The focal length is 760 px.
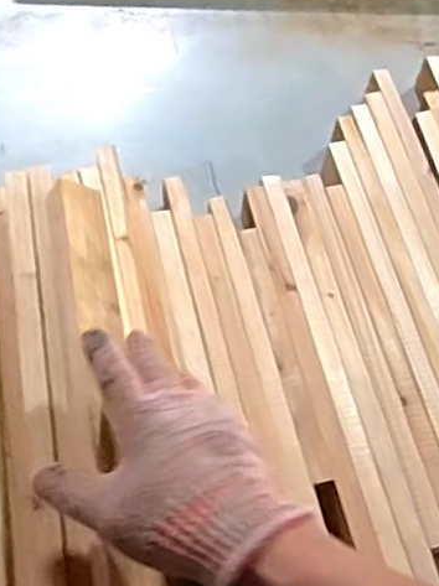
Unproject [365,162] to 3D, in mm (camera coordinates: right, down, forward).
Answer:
(126, -112, 668)

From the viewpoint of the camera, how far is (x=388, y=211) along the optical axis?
2.111 ft

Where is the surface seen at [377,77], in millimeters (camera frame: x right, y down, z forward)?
(146, -198, 721)

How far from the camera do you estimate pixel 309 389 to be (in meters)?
0.558

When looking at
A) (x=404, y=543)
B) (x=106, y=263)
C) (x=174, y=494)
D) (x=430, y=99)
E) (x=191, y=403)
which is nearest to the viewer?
(x=174, y=494)

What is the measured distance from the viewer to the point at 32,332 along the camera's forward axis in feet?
1.711

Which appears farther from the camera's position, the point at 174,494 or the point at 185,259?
the point at 185,259

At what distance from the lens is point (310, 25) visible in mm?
801

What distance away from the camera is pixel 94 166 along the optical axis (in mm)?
649

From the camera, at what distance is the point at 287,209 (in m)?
0.637

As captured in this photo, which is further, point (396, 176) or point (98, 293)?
point (396, 176)

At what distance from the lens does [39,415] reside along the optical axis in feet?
1.622

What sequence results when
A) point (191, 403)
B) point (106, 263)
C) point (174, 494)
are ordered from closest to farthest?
point (174, 494)
point (191, 403)
point (106, 263)

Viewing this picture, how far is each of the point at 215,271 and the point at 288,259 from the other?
2.37 inches

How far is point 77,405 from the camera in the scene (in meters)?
0.496

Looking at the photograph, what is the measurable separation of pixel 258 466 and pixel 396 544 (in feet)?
0.464

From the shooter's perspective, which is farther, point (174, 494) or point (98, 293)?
point (98, 293)

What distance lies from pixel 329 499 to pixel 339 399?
76 millimetres

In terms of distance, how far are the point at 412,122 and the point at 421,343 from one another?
22.5 centimetres

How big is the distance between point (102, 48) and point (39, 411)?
42.2 centimetres

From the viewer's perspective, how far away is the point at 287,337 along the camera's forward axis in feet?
1.895

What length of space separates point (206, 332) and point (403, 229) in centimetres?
19.2

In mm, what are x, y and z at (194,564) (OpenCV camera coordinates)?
(-13, 139, 380)
